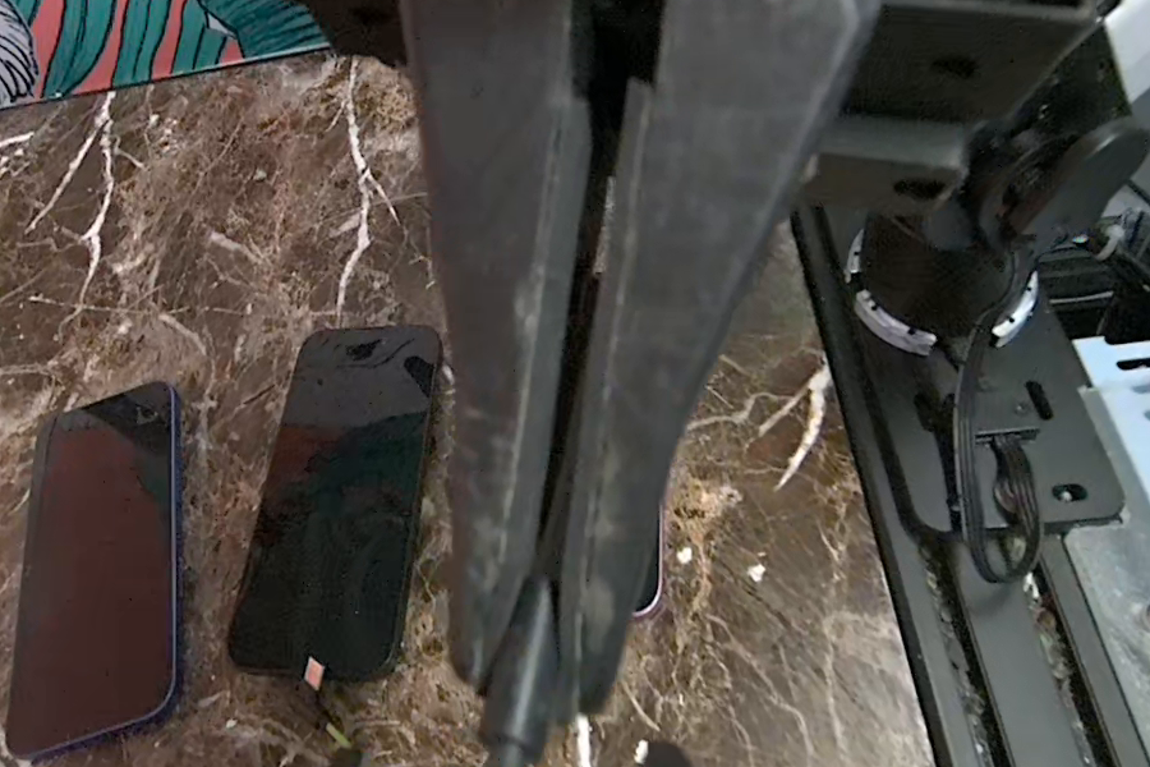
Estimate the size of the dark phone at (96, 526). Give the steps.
Physical size ≈ 14.4 cm
Endpoints: (92, 738), (99, 402)
Size in pixels = √((99 - 92)² + (738 - 402)²) = 336 px
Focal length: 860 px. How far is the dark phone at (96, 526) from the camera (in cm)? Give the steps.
Distance = focal length · physical size / size in pixels = 860 · 14.4 / 336 = 36.9 cm
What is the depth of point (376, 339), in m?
0.409
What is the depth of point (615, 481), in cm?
9.0
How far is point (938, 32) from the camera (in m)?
0.103
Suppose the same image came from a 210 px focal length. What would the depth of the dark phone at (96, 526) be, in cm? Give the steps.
Distance = focal length · physical size / size in pixels = 210 · 14.4 / 336 = 9.0 cm
